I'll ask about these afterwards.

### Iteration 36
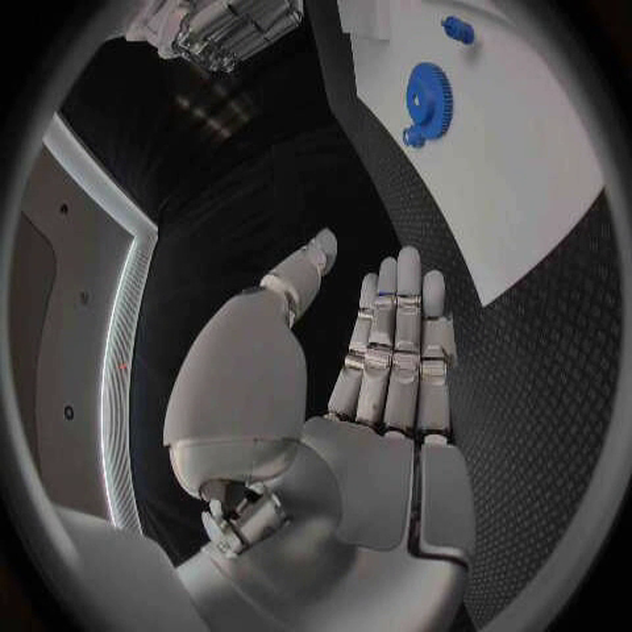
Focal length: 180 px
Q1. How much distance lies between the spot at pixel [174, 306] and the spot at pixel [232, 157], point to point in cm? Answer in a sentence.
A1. Between the spot at pixel [174, 306] and the spot at pixel [232, 157], the distance is 99.0 cm.


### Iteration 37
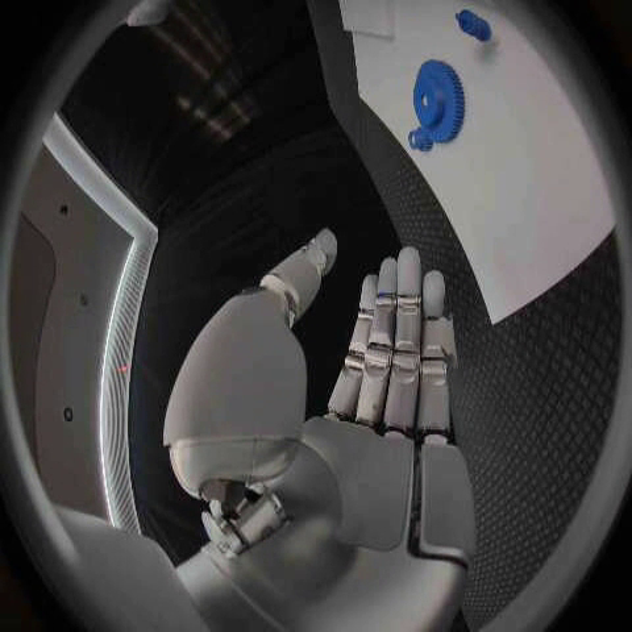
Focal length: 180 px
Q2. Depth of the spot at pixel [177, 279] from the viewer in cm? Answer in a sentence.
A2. The camera is separated from the spot at pixel [177, 279] by 103.1 cm.

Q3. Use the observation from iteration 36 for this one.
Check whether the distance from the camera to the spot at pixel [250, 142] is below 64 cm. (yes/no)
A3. no

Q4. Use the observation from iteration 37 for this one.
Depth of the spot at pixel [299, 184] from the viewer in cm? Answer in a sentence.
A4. The estimated depth of the spot at pixel [299, 184] from the camera is 96.5 cm.

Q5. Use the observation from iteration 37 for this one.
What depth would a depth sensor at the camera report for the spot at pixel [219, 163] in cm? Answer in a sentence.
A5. The distance from the camera to the spot at pixel [219, 163] comes out to 109.2 cm.

